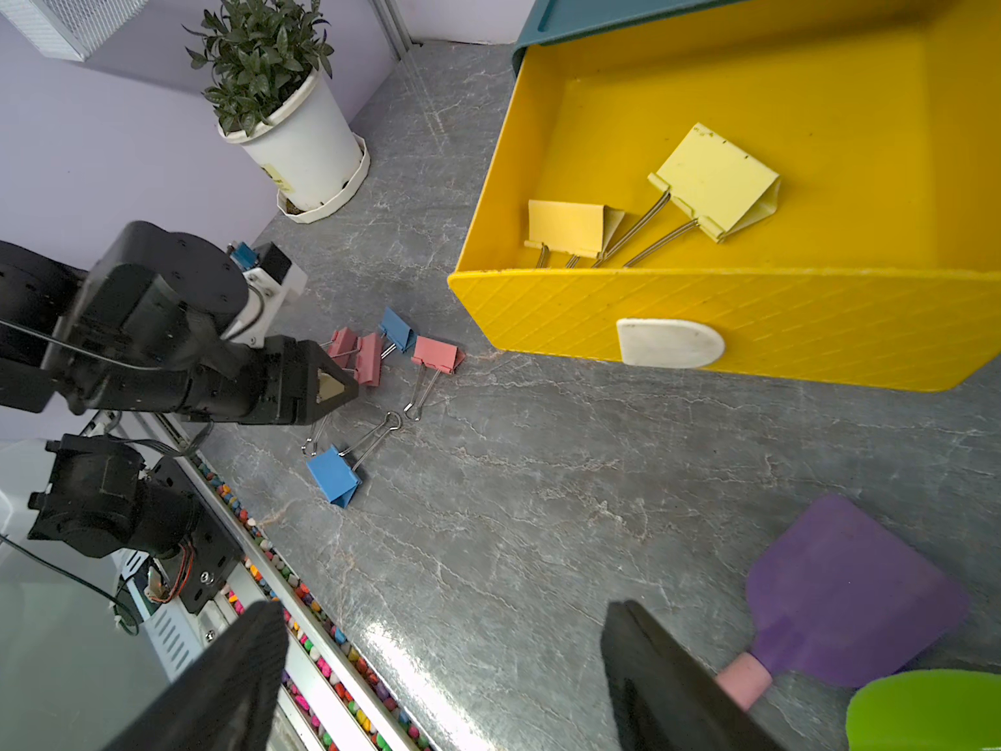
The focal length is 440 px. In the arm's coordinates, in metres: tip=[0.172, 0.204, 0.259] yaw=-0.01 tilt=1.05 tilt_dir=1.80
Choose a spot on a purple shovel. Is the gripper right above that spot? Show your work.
Purple shovel: pixel (850, 604)
Where the gripper would land: (584, 654)
Gap right in the image ≈ 0.149 m
Gap up in the image ≈ 0.022 m
Image right, in the arm's axes = (cos(yaw), sin(yaw)) = (cos(-0.01), sin(-0.01)) = (1.000, -0.010)
Image up, in the arm's axes = (-sin(yaw), cos(yaw)) = (0.010, 1.000)
Move = gap right · image right + gap up · image up = 0.149 · (1.000, -0.010) + 0.022 · (0.010, 1.000) = (0.149, 0.021) m
New position = tip + move = (0.172, 0.204) + (0.149, 0.021) = (0.321, 0.225) m
Distance to move = √(0.149² + 0.021²) = 0.150 m
Lined up (within 0.02 m)? 0.150 ≥ 0.02, so no
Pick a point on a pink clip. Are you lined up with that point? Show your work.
Pink clip: pixel (373, 343)
Where the gripper would land: (584, 654)
Gap right in the image ≈ -0.171 m
Gap up in the image ≈ 0.263 m
Image right, in the arm's axes = (cos(yaw), sin(yaw)) = (cos(-0.01), sin(-0.01)) = (1.000, -0.010)
Image up, in the arm's axes = (-sin(yaw), cos(yaw)) = (0.010, 1.000)
Move = gap right · image right + gap up · image up = -0.171 · (1.000, -0.010) + 0.263 · (0.010, 1.000) = (-0.168, 0.265) m
New position = tip + move = (0.172, 0.204) + (-0.168, 0.265) = (0.004, 0.469) m
Distance to move = √((-0.168)² + 0.265²) = 0.314 m
Lined up (within 0.02 m)? 0.314 ≥ 0.02, so no
